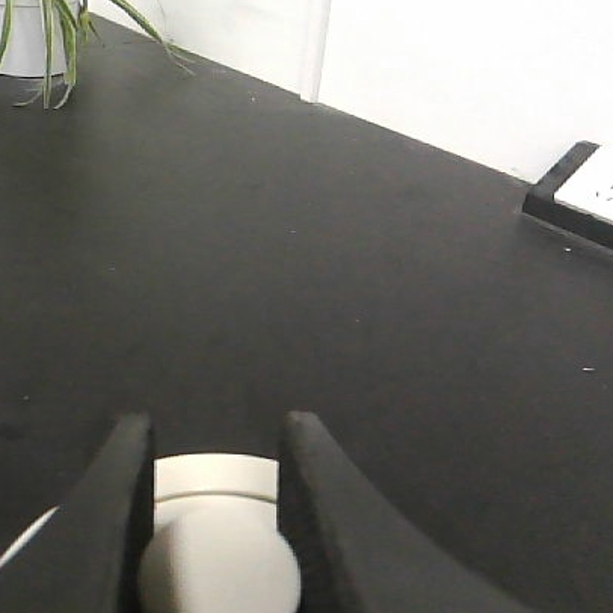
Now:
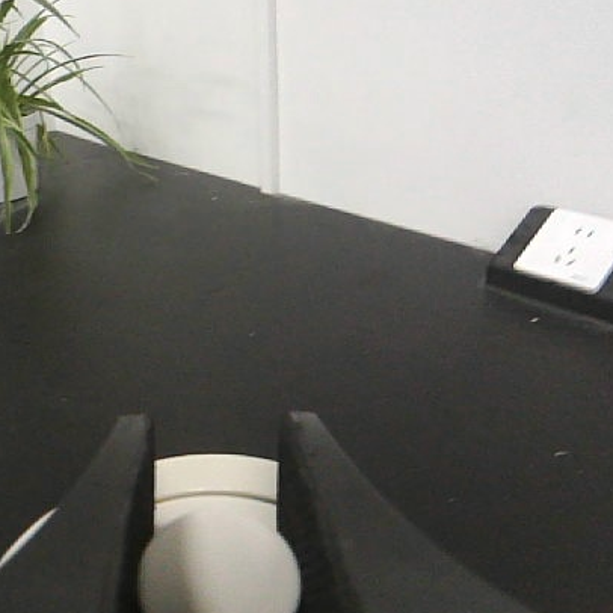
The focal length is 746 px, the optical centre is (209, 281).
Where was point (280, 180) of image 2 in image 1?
[319, 89]
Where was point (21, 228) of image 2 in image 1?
[59, 105]
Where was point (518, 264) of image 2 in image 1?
[557, 196]
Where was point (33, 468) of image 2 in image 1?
[78, 328]
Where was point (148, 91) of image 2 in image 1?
out of view
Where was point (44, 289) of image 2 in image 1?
[83, 166]
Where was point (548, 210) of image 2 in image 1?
[594, 146]
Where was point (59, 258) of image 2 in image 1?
[97, 139]
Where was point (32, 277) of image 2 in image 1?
[71, 153]
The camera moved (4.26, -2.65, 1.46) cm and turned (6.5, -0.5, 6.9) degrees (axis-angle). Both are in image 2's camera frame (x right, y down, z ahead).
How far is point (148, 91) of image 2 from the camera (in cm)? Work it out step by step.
Match in image 1: out of view, so can't triangulate
Depth ≈ 137.1 cm
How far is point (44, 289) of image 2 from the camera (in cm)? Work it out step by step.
Match in image 1: (83, 166)
Lens distortion: small
With the camera's turn undone = (83, 166) rotated by (-6.5, 0.5, -6.9) degrees = (83, 267)
Shift in x = 83 - 44 = 39 px
Pixels from centre = 83 - 209 = -126 px
Depth = (focal length * move right - pixels from centre * move ahead) / shift = (746 * 4.26 - (-126) * 1.46) / 39 = (3177.96 - (-183.96)) / 39 = 3361.92 / 39 = 86.2 cm
